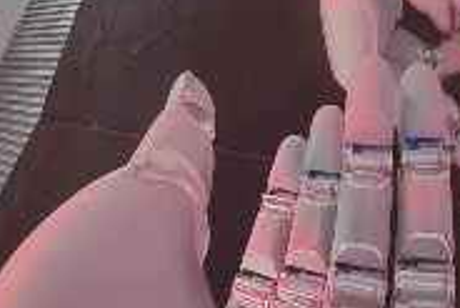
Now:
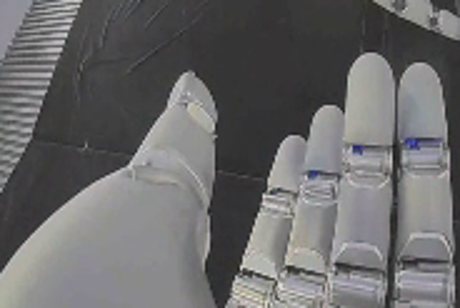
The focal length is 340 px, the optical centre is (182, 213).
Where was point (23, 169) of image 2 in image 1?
[32, 148]
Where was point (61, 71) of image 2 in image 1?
[68, 52]
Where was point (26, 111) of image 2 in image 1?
[33, 91]
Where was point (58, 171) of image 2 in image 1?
[68, 150]
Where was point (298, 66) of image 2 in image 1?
[306, 46]
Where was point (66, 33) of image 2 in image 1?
[73, 14]
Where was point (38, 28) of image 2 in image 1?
[45, 8]
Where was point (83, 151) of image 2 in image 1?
[92, 130]
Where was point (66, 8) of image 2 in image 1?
out of view
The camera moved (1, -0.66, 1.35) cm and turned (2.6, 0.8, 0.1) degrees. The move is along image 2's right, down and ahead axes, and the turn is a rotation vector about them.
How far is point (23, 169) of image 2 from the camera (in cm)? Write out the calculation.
Match in image 1: (32, 148)
Lens distortion: too large to triangulate
Depth ≈ 109.4 cm
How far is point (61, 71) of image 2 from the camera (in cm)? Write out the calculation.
Match in image 1: (68, 52)
Lens distortion: too large to triangulate
Depth ≈ 117.7 cm
